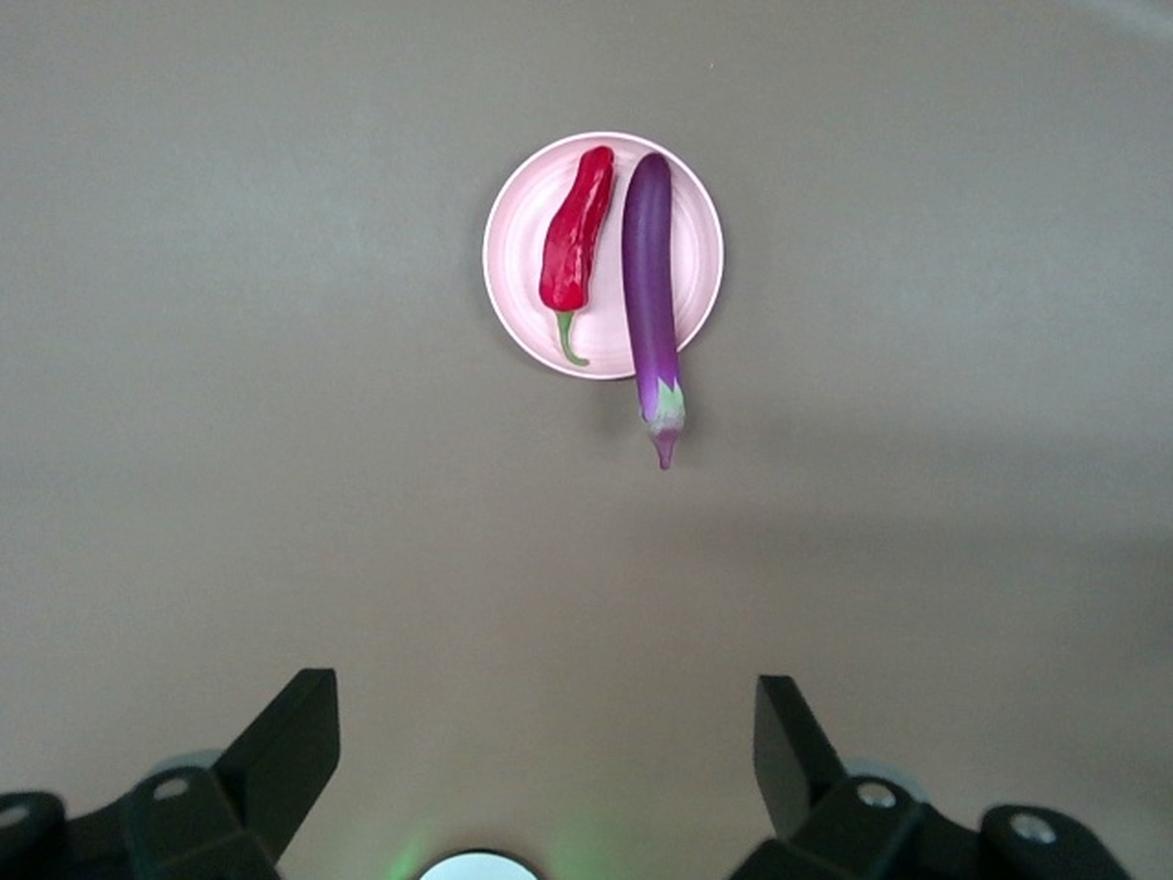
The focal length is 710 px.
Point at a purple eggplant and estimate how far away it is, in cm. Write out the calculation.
Position in the image: (649, 191)
Edges: (642, 159), (660, 466)
Apparent size = sqrt((660 - 642)^2 + (466 - 159)^2) = 308 px
True size: about 24.6 cm
Distance = focal length * true size / apparent size = 710 * 24.6 / 308 = 56.7 cm
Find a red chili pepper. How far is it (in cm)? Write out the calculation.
Position in the image: (569, 257)
Edges: (560, 340), (587, 151)
Apparent size = sqrt((587 - 560)^2 + (340 - 151)^2) = 191 px
True size: about 15.3 cm
Distance = focal length * true size / apparent size = 710 * 15.3 / 191 = 56.9 cm
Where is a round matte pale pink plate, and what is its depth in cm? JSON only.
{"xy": [526, 202], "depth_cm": 58.7}
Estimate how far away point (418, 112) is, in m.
0.585
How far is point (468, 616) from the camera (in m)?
0.667
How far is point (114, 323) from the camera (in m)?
0.611
